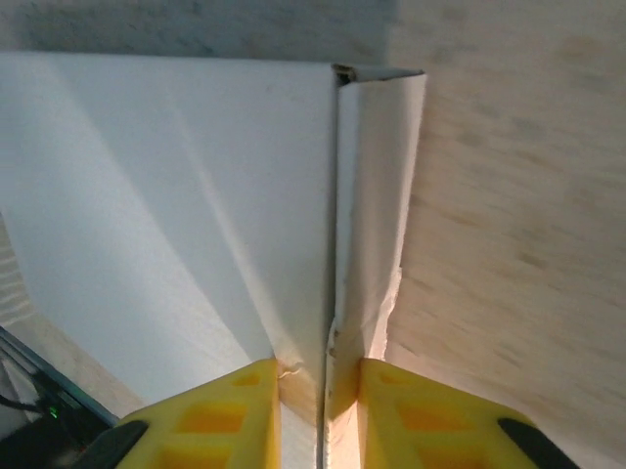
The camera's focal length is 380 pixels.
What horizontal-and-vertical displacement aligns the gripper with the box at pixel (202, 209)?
1.1 inches to the left and 1.6 inches up to line up with the box.
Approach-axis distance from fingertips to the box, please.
0.5 inches or so.
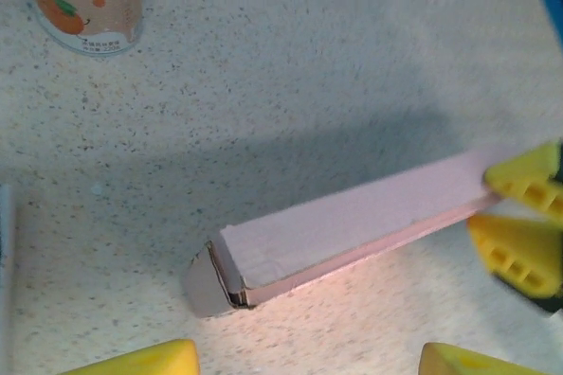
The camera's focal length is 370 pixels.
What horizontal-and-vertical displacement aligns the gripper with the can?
6.1 inches to the left and 3.2 inches up to line up with the can.
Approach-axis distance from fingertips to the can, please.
8.8 inches or so.
